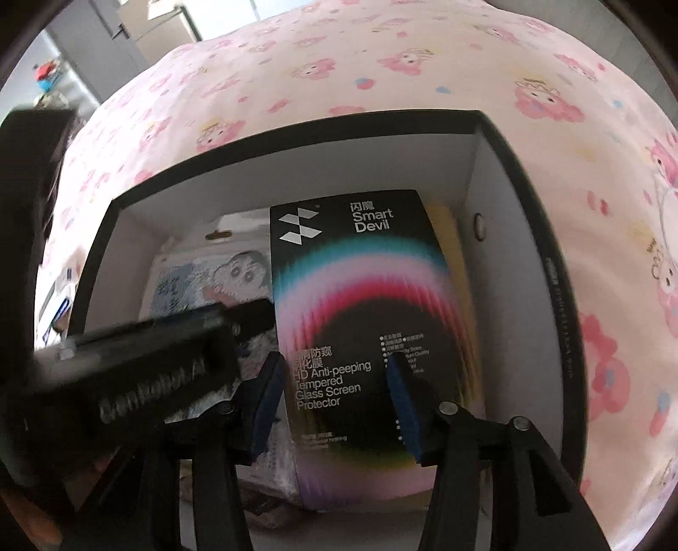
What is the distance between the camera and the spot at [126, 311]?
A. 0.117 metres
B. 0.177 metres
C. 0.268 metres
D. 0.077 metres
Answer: B
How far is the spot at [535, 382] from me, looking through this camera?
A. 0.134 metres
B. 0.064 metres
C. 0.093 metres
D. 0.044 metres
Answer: C
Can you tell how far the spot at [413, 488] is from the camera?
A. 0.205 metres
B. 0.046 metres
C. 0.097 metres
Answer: C
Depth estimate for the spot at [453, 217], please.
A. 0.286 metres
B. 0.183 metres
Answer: B
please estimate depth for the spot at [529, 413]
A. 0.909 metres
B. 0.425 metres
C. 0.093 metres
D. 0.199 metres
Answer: C
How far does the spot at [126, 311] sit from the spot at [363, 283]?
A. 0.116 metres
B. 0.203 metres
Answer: B
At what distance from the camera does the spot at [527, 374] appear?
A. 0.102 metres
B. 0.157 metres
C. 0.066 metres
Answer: A
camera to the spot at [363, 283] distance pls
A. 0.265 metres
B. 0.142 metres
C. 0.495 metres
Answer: B
